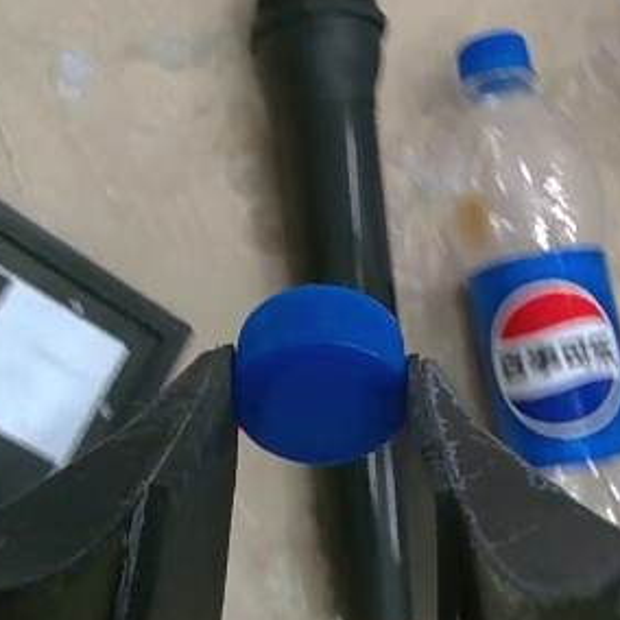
### If the picture were flipped upside down, would the black microphone be below the blue cap @ (319, 350)?
yes

### Would the black microphone take up more of the picture if it were relocated to the blue cap @ (319, 350)'s position?
yes

### Scanning this photo from bottom to top, which of the black microphone or the blue cap @ (319, 350) do you reach last?
the black microphone

